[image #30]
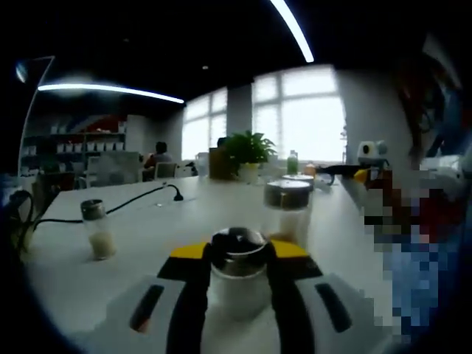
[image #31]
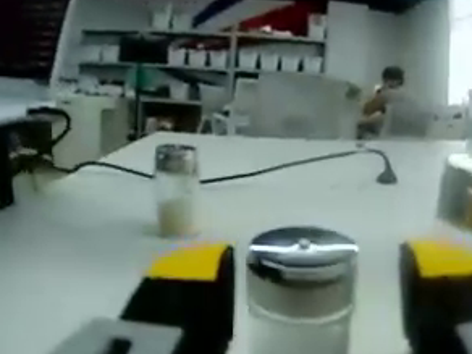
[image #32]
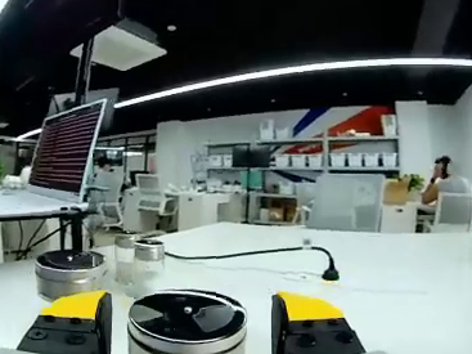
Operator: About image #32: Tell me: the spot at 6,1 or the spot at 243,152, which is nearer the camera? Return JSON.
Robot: {"value": "spot at 6,1"}
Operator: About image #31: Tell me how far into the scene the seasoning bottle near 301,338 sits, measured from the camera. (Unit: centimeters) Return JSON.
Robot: {"value_cm": 11.2}
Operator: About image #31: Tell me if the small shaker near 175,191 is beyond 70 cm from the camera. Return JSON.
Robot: {"value": false}
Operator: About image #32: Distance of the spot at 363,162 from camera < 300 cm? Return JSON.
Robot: {"value": false}
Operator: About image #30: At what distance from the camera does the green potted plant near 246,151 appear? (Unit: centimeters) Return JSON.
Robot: {"value_cm": 107.3}
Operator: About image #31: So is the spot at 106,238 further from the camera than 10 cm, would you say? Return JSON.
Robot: {"value": true}
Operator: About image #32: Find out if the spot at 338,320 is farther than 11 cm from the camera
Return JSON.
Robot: {"value": false}
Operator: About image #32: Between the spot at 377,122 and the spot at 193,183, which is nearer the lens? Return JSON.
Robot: {"value": "spot at 377,122"}
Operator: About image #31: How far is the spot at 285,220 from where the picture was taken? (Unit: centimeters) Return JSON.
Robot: {"value_cm": 39.4}
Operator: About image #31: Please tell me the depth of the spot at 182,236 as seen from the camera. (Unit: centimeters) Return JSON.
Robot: {"value_cm": 34.0}
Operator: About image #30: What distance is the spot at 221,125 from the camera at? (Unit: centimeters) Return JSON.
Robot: {"value_cm": 345.8}
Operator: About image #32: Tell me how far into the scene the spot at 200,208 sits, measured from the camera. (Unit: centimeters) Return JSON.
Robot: {"value_cm": 360.5}
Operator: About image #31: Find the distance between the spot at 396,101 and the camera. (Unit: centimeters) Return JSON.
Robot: {"value_cm": 244.0}
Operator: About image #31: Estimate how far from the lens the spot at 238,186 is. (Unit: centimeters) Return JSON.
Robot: {"value_cm": 54.2}
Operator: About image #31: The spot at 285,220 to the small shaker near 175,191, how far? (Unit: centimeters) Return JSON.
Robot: {"value_cm": 13.9}
